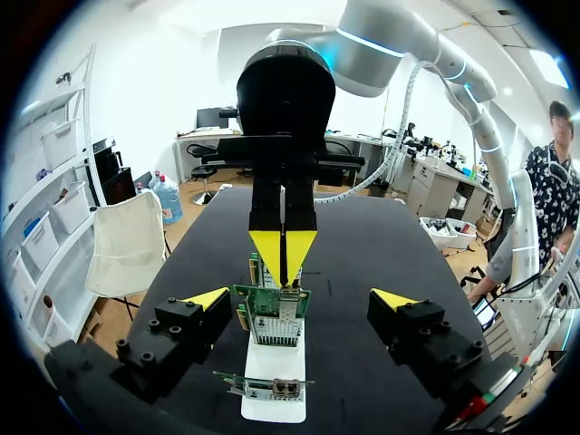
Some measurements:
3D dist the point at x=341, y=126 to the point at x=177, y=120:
2.4 m
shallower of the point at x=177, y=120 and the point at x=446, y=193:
The point at x=446, y=193
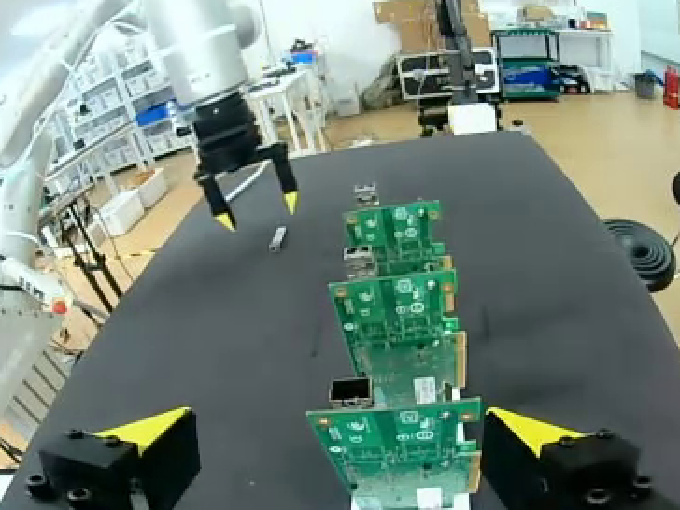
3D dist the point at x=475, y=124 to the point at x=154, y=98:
3.8 m
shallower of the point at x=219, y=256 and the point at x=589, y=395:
The point at x=589, y=395
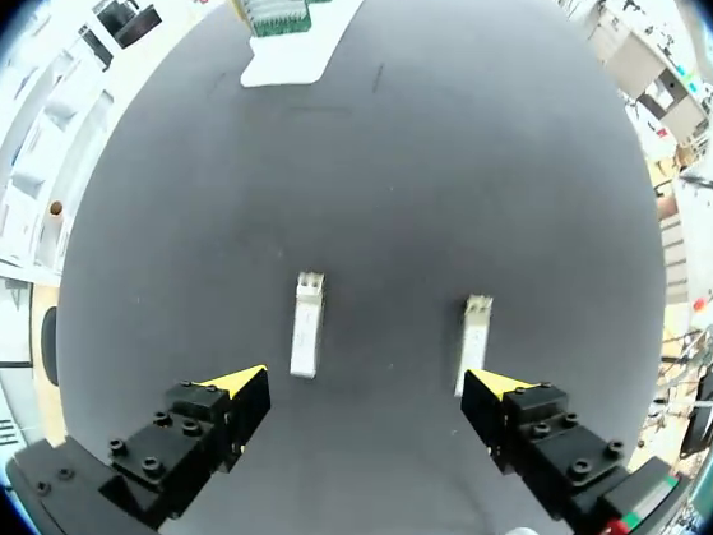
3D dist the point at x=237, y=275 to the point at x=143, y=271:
0.1 m
